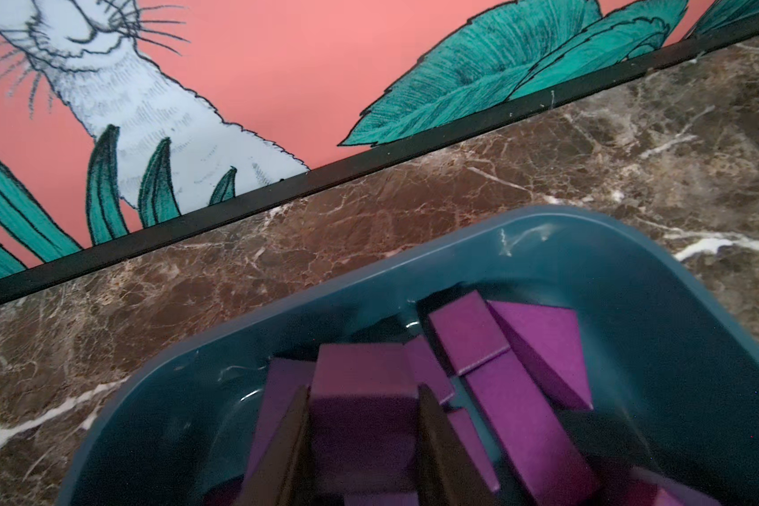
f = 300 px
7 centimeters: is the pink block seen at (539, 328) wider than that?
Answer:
No
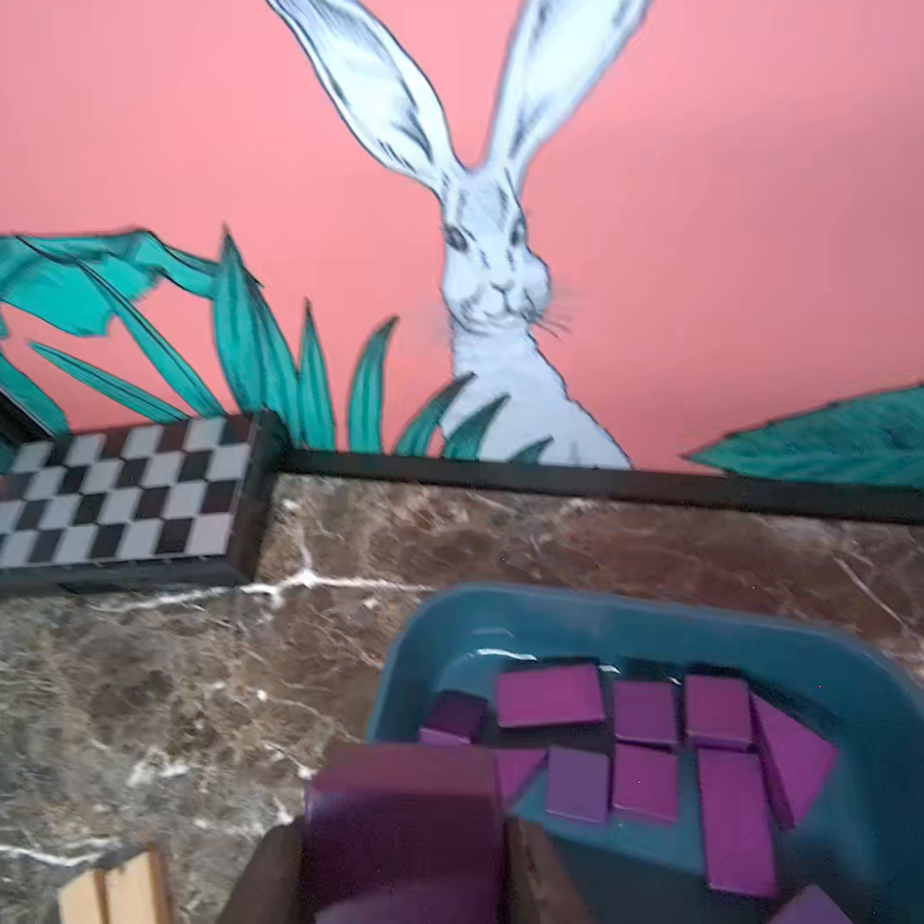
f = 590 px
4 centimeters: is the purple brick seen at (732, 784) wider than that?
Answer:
No
